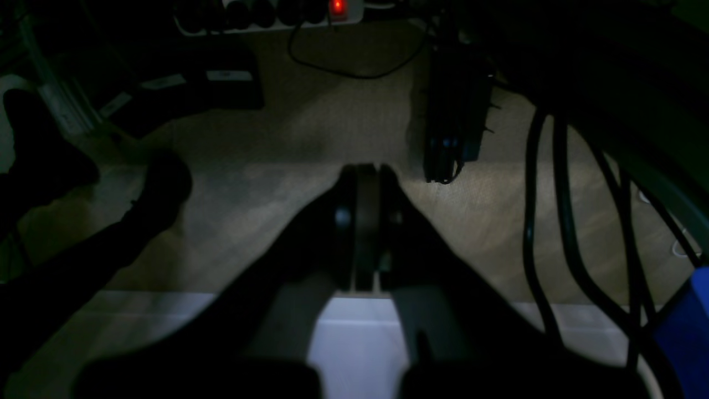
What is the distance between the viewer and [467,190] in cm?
77.6

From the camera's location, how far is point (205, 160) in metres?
0.77

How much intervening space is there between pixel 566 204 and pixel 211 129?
0.74 m

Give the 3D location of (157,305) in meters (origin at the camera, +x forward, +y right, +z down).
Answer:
(1.034, -0.702, 0.356)

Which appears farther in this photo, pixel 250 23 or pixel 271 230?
pixel 271 230

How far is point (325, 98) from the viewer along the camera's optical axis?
65.5cm

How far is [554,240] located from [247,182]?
2.949 ft

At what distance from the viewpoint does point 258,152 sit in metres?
0.74

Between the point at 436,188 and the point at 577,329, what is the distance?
767 millimetres

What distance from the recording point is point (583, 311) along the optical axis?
106.3cm

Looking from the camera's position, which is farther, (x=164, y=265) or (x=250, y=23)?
(x=164, y=265)

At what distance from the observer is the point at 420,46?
58.1cm

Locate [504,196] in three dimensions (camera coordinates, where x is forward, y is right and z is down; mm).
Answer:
(783, 374, -16)

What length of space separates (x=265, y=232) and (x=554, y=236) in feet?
2.83

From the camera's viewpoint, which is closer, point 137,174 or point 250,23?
point 250,23

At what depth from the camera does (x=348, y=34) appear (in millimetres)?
576

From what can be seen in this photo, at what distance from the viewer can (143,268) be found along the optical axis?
1056 millimetres

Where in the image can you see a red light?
[337, 6]
